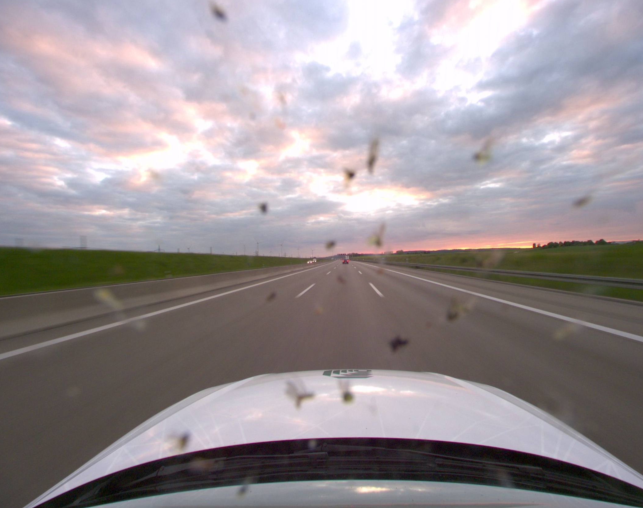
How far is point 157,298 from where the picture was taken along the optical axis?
443 inches

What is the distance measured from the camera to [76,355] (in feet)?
17.0

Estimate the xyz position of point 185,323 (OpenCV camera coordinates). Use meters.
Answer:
(-3.23, 1.66, 7.45)

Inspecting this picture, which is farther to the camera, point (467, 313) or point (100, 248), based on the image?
point (100, 248)

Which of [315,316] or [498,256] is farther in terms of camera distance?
[498,256]

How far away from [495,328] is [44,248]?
4590 centimetres

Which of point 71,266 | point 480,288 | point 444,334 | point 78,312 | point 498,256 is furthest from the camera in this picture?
point 71,266

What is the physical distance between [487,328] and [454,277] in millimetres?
15793

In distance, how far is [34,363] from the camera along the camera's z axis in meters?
4.85

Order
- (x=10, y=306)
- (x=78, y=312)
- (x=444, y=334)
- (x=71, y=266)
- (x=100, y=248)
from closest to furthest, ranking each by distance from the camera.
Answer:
(x=444, y=334) < (x=10, y=306) < (x=78, y=312) < (x=71, y=266) < (x=100, y=248)

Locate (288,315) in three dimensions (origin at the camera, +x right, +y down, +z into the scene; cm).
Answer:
(-84, 164, 805)

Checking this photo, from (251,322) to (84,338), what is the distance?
3.23m

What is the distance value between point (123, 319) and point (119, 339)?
2.49 m

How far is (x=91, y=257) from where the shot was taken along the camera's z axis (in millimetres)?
39586

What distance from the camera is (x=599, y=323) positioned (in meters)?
6.09

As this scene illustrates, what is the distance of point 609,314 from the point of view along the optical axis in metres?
6.87

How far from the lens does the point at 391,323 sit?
6.74m

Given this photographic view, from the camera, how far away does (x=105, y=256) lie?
4209cm

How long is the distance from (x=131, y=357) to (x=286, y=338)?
2491 millimetres

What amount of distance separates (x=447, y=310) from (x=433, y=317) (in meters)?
1.19

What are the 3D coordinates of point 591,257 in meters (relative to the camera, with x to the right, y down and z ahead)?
(13.24, 0.17, 13.58)

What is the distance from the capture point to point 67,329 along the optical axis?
729 centimetres

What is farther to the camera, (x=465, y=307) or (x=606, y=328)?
(x=465, y=307)
